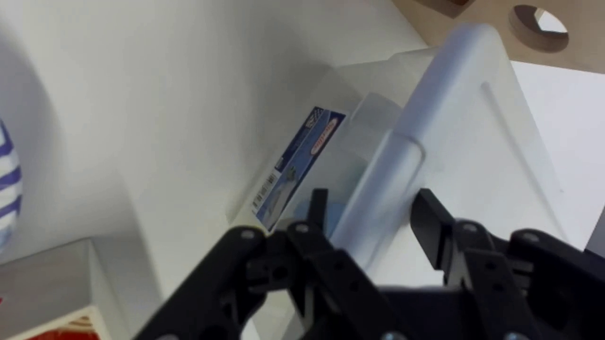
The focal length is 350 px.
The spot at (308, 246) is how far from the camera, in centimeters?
around 11.5 centimeters
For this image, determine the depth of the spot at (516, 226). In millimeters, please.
around 227 millimeters
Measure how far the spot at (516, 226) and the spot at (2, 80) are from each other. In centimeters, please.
around 30.0 centimeters
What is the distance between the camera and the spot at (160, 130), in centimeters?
around 21.2 centimeters
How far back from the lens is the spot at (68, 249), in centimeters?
around 21.1 centimeters
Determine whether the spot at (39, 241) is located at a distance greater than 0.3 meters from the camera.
no
